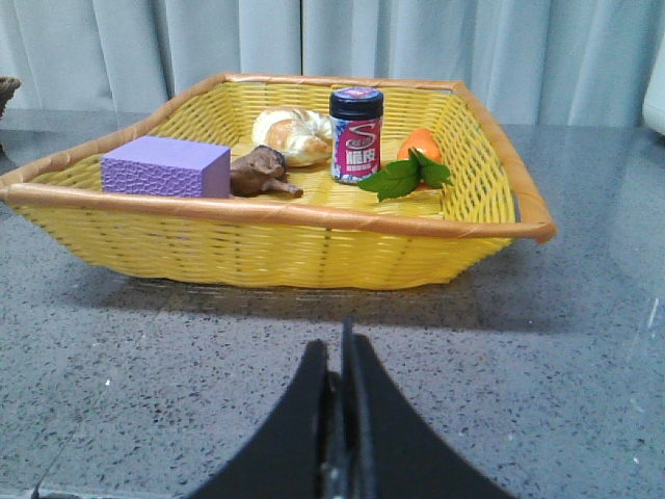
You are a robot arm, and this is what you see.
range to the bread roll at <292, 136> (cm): 48.0
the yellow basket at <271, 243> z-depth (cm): 26.1
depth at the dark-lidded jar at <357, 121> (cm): 44.1
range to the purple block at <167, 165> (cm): 29.7
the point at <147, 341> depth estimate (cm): 26.8
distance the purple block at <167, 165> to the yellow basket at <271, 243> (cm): 8.6
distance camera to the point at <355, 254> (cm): 26.6
